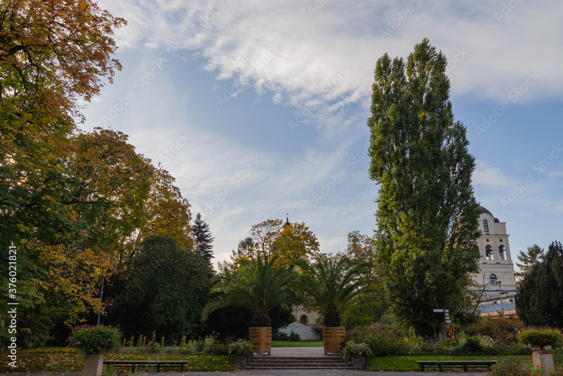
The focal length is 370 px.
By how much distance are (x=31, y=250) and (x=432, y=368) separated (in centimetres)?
1546

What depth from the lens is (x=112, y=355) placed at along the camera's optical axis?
1559 centimetres

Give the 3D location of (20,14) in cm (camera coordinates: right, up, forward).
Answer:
(-656, 434, 920)

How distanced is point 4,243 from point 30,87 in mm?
4114

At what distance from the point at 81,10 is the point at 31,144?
143 inches

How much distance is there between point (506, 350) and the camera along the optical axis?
16797mm

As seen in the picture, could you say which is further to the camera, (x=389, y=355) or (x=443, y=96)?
(x=443, y=96)

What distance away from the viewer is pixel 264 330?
16625 mm

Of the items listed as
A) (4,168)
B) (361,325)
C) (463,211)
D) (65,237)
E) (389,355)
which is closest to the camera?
(4,168)

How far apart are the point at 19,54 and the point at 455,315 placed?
26.3 metres

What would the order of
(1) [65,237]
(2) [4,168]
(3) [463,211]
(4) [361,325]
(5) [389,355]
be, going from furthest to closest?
(4) [361,325] > (3) [463,211] > (5) [389,355] > (1) [65,237] > (2) [4,168]

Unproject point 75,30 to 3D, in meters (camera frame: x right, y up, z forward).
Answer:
(-5.19, 3.97, 9.23)

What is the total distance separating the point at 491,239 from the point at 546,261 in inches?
1118

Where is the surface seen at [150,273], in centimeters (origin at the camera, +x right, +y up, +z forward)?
(-848, -554, 2370)

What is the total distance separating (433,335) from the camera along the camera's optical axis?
62.7ft

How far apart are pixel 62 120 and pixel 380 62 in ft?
65.6

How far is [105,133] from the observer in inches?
642

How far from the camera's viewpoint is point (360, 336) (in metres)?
16.1

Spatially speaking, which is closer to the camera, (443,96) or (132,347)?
(132,347)

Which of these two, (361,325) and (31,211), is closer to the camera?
(31,211)

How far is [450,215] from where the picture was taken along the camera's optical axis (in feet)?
66.6

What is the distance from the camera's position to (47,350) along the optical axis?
16875 millimetres

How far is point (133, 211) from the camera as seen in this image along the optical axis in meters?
14.4
